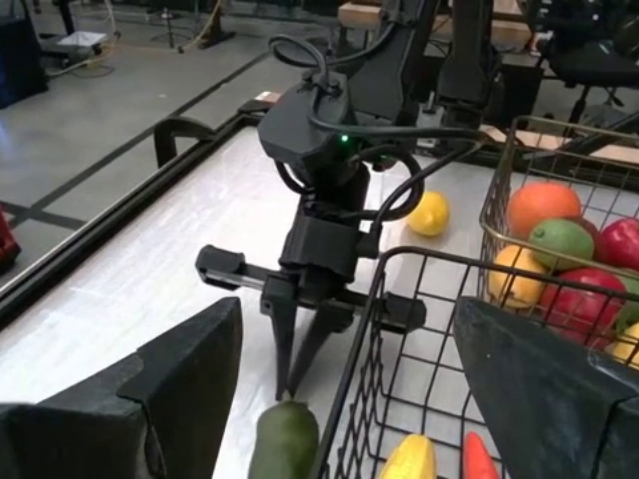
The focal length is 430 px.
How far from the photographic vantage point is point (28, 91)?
2.911 metres

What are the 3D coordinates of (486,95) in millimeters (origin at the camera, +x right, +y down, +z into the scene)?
(237, -205, 616)

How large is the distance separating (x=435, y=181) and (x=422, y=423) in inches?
15.31

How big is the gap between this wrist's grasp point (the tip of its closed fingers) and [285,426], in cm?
19.1

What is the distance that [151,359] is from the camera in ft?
0.230

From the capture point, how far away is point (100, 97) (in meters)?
3.023

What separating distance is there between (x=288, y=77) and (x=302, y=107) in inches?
137.61

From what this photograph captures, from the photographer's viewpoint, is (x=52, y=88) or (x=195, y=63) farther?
(x=195, y=63)

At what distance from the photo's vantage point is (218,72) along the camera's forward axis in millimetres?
3603

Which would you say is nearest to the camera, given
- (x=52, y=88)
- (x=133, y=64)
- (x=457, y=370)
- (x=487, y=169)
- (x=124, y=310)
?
(x=457, y=370)

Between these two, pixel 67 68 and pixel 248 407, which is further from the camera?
pixel 67 68

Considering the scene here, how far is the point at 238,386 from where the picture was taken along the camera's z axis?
34.1cm

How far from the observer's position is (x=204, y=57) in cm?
388.9

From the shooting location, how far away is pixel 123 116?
2773 mm

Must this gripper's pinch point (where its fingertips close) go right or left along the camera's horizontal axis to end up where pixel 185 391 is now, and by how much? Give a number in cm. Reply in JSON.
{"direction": "left", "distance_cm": 2.9}

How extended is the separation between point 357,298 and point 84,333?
24.3 centimetres

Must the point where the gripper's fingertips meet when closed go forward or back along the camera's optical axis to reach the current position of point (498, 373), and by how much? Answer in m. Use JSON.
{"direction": "back", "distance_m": 0.024}

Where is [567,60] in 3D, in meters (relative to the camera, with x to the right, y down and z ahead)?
(1.311, -0.945, 2.294)

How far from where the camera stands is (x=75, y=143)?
2.441 metres

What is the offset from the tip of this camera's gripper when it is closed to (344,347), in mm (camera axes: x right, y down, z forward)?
(14, 75, 269)

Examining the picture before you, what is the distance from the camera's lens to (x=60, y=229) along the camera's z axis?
179.6 cm

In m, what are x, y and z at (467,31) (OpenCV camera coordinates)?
(0.187, -0.262, 0.545)

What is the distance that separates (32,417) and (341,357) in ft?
1.139

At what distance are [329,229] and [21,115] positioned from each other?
10.462 feet

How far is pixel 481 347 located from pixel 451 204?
51.2 cm

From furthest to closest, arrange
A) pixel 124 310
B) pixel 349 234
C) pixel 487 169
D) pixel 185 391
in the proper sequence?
pixel 487 169 > pixel 124 310 > pixel 349 234 > pixel 185 391

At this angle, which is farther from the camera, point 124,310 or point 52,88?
point 52,88
